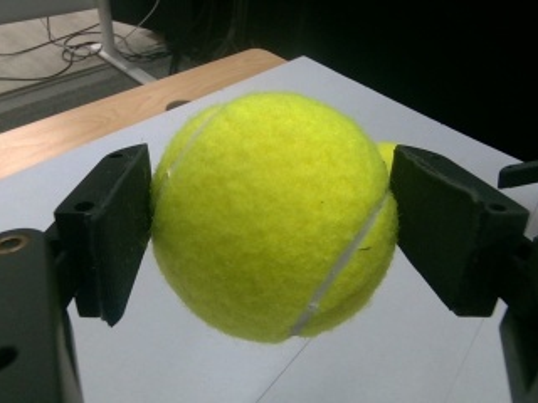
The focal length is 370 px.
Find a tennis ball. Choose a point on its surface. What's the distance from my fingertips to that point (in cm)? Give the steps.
Where the fingertips would meet: at (263, 185), depth ~ 10.8 cm
Tennis ball: at (273, 202), depth ~ 8.6 cm
Forward = object depth - fingertip depth = 8.6 - 10.8 = -2.2 cm
Right of the fingertips ~ 0.1 cm
Down from the fingertips ~ 0.5 cm
Total distance = sqrt(forward**2 + right**2 + down**2) = sqrt((-2.2)**2 + 0.1**2 + 0.5**2) = 2.3 cm
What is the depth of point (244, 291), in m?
0.090
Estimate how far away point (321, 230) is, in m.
0.086
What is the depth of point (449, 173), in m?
0.088
